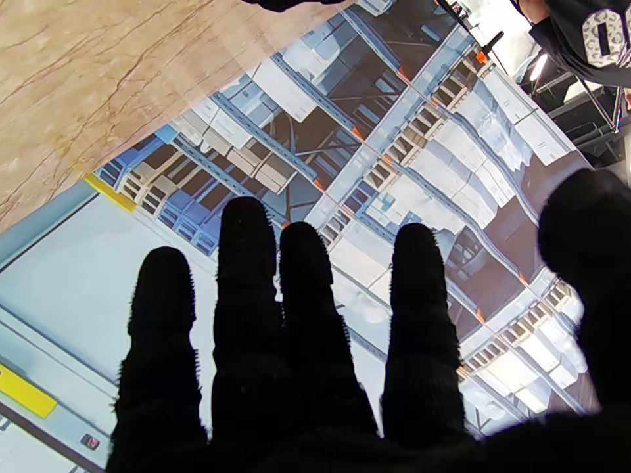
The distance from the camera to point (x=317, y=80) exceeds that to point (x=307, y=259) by 534 mm.
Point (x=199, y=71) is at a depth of 436 mm.
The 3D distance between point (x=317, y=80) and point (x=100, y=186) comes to 405 mm.
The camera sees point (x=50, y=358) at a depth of 375 mm.
